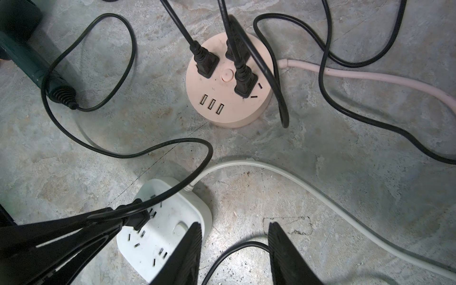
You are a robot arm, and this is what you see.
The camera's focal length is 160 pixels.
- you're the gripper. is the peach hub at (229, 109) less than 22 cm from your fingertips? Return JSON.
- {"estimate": true}
